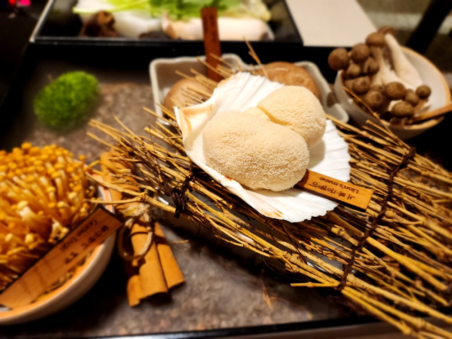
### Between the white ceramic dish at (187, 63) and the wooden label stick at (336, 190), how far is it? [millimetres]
182

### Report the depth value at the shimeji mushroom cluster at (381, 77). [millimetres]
322

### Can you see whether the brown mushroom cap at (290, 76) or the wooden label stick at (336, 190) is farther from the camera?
brown mushroom cap

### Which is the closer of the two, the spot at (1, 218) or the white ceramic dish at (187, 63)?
spot at (1, 218)

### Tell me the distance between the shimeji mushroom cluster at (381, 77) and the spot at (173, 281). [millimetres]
236

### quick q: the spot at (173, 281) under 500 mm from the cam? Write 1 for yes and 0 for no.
1

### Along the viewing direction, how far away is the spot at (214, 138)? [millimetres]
226

